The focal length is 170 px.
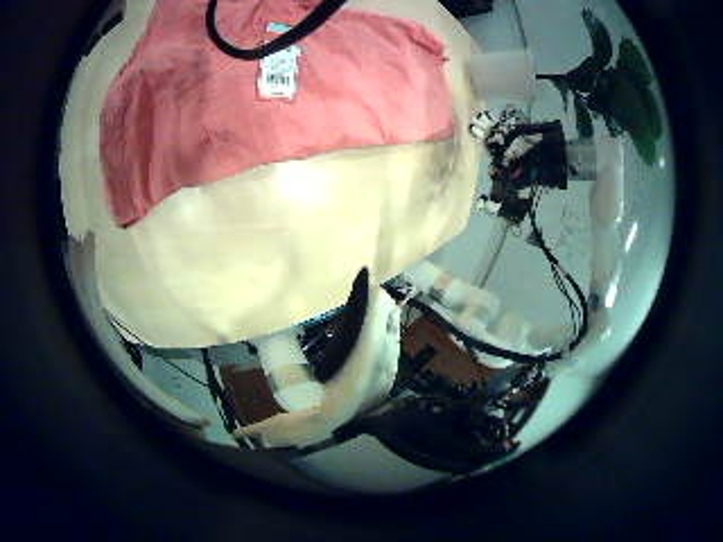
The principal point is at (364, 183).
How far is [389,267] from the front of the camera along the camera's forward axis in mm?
402

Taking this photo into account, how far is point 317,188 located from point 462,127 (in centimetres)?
45.8

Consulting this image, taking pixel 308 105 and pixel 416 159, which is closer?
pixel 308 105

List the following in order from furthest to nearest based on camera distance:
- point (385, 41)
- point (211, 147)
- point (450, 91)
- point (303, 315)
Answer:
1. point (450, 91)
2. point (303, 315)
3. point (385, 41)
4. point (211, 147)

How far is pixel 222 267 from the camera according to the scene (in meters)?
0.174

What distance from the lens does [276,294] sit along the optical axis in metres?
0.234

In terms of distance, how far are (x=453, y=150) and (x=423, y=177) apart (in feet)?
0.500

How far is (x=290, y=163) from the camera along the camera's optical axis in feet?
0.680

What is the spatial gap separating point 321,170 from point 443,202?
39.9 cm

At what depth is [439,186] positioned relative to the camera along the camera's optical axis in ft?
1.460

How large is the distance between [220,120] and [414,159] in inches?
13.08

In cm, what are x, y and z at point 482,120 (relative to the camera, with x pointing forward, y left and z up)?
(28.9, -23.9, 12.6)

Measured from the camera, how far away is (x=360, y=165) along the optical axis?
273mm

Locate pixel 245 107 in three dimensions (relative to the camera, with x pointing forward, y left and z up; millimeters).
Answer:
(133, 113, 72)

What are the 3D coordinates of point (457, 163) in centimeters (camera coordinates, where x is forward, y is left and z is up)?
(48.7, -28.9, 6.0)

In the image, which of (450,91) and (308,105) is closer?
(308,105)

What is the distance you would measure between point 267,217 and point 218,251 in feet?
0.280

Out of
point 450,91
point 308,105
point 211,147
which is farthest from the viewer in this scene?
point 450,91

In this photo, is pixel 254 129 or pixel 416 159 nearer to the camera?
pixel 254 129

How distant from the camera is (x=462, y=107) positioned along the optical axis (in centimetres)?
43.4

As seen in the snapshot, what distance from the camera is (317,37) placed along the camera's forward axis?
0.519 feet

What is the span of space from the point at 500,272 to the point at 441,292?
94.6 centimetres

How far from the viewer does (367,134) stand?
23.0cm
